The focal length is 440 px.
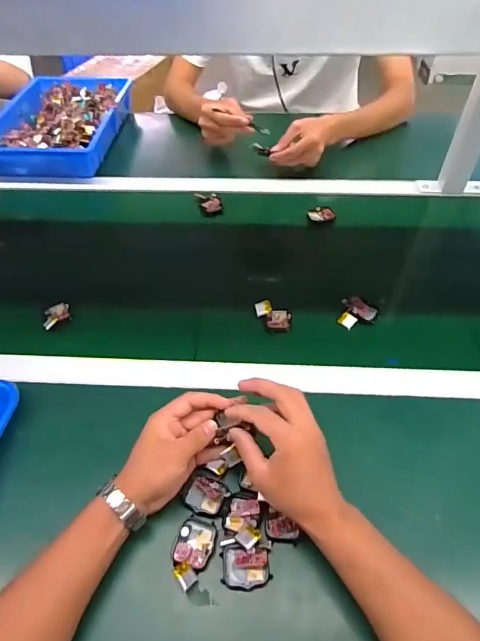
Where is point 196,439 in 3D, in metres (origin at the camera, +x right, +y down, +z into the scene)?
(-0.045, 0.121, 0.439)

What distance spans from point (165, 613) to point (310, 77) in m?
1.091

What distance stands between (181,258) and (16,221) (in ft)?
2.471

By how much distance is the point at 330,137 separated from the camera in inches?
33.17

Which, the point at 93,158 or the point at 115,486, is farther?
the point at 93,158

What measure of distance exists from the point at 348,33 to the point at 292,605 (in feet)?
1.526

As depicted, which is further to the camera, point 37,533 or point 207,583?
point 37,533

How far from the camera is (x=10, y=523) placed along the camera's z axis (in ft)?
1.543

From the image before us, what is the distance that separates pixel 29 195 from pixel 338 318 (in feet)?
3.055

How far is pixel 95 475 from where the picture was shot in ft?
1.781

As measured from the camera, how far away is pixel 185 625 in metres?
0.387

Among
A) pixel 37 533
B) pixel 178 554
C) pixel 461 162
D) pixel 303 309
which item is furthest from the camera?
pixel 461 162

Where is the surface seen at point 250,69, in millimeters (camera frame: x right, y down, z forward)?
(26, -604, 1073)

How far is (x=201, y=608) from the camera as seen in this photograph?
39.5 centimetres

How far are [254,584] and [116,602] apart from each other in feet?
0.421

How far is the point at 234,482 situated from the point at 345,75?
1.028m

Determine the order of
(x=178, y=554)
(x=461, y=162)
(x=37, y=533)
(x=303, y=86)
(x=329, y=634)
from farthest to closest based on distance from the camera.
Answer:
1. (x=303, y=86)
2. (x=461, y=162)
3. (x=37, y=533)
4. (x=178, y=554)
5. (x=329, y=634)

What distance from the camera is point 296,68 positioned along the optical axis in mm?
1026

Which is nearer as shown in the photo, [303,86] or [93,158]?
[93,158]

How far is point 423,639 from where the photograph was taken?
0.325m

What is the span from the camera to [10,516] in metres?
0.471

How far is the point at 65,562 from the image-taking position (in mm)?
368

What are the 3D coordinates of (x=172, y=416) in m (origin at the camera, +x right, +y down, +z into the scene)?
(-0.069, 0.098, 0.441)
